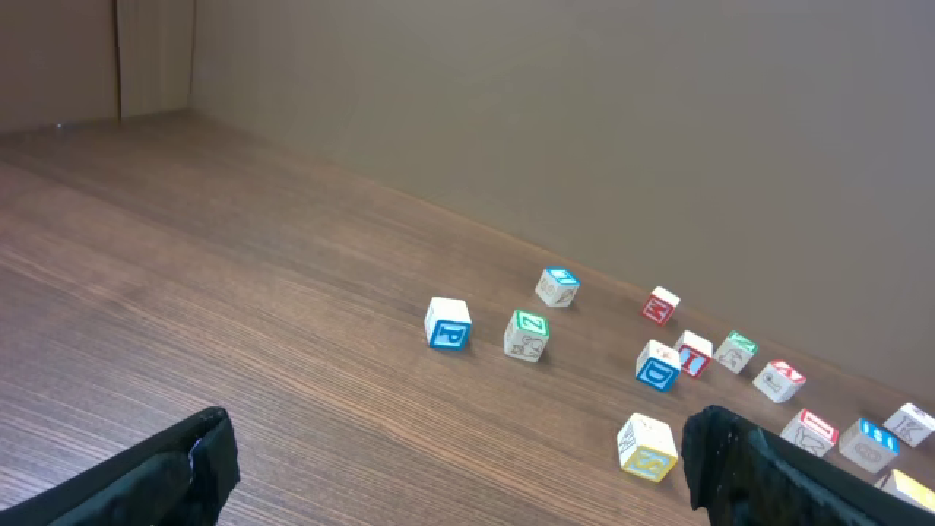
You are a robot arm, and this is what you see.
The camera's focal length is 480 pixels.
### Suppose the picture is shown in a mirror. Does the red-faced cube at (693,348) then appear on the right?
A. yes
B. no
B. no

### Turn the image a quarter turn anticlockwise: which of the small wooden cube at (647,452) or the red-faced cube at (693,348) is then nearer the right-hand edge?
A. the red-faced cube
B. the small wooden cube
B. the small wooden cube

